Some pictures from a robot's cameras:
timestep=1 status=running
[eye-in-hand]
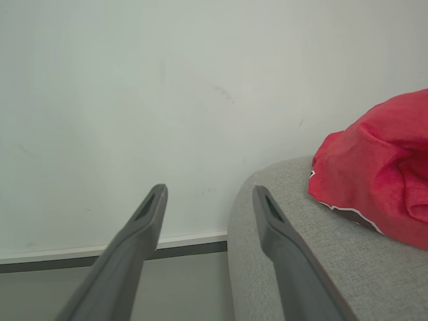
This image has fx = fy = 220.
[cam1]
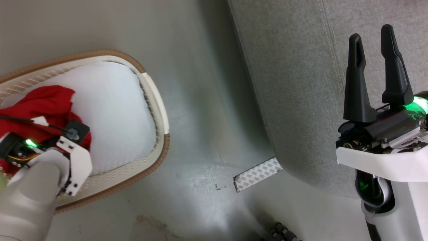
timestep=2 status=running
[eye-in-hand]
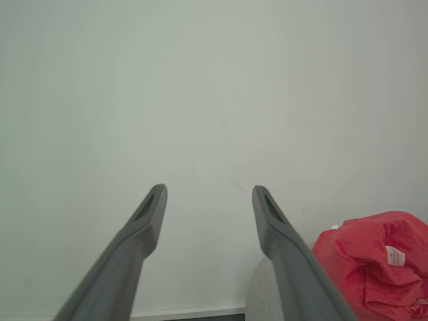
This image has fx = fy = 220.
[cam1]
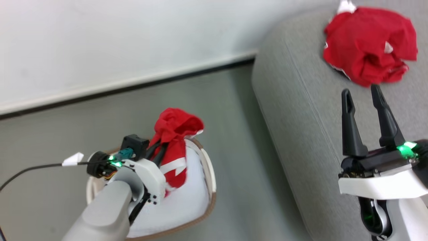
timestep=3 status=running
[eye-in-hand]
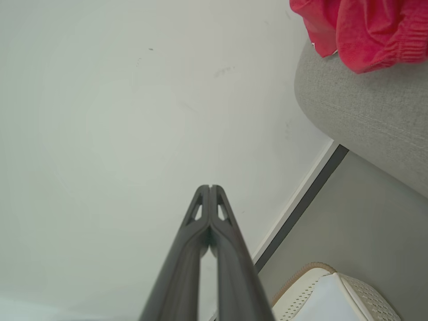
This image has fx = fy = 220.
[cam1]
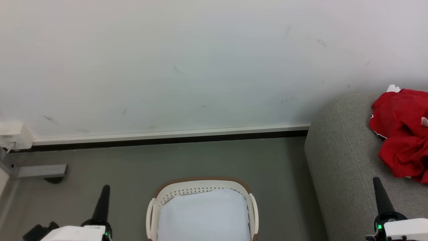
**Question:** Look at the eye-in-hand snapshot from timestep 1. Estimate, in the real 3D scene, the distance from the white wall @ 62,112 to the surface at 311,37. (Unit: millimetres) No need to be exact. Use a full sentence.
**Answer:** Measured point to point, the white wall @ 62,112 and the surface at 311,37 are 481 mm apart.

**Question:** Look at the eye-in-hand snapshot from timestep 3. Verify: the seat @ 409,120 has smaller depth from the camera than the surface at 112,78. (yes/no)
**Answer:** yes

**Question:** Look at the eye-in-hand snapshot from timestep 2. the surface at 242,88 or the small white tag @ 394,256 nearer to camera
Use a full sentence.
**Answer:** For the surface at 242,88 versus the small white tag @ 394,256, closer to the camera is the small white tag @ 394,256.

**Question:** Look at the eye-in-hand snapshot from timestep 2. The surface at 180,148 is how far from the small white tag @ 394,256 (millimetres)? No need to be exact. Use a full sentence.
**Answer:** Measured point to point, the small white tag @ 394,256 and the surface at 180,148 are 429 mm apart.

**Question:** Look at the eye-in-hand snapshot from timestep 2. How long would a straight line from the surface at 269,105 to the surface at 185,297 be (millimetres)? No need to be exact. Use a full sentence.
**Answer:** Going straight from the surface at 269,105 to the surface at 185,297 covers 575 mm.

